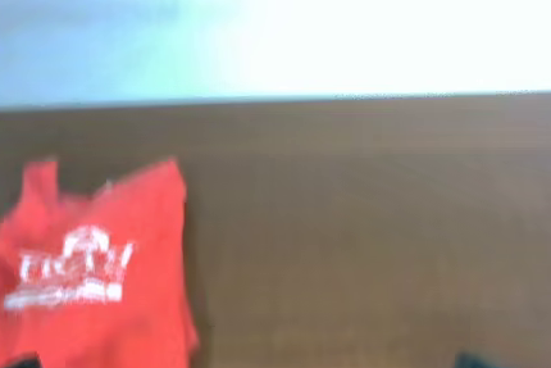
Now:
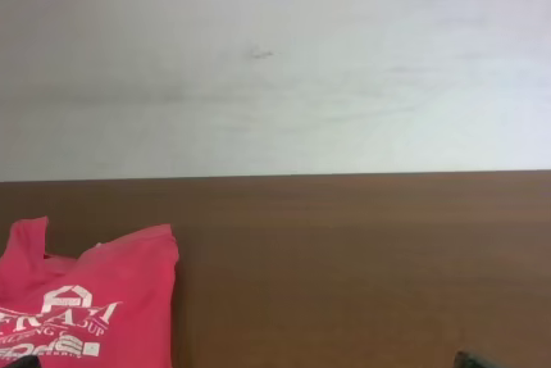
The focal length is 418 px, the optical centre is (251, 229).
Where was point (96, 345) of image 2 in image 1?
[118, 286]
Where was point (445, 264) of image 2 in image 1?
[443, 199]
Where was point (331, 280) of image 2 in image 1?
[332, 216]
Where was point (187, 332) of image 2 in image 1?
[198, 270]
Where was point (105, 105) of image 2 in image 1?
[99, 27]
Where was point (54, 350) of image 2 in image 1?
[81, 293]
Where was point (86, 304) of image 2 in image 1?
[104, 247]
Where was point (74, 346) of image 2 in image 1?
[98, 288]
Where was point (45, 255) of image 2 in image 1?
[59, 198]
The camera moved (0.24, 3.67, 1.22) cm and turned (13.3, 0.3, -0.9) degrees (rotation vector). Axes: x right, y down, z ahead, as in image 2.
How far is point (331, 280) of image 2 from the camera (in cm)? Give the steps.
In image 1: (332, 216)
Lens distortion: small
Corrected for the turn = (332, 216) rotated by (-13.3, -0.3, 0.9) degrees = (331, 315)
Shift in y = 315 - 280 = 35 px
Pixels from centre = 315 - 229 = 86 px
Depth = (focal length · move down - pixels from centre · move ahead) / shift = (418 · 3.67 - 86 · 1.22) / 35 = (1534.06 - 104.92) / 35 = 1429.14 / 35 = 40.8 cm
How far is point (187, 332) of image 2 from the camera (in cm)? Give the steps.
In image 1: (198, 270)
Lens distortion: small
Corrected for the turn = (198, 270) rotated by (-13.3, -0.3, 0.9) degrees = (192, 371)
Shift in y = 371 - 332 = 39 px
Pixels from centre = 371 - 229 = 142 px
Depth = (focal length · move down - pixels from centre · move ahead) / shift = (418 · 3.67 - 142 · 1.22) / 39 = (1534.06 - 173.24) / 39 = 1360.82 / 39 = 34.9 cm
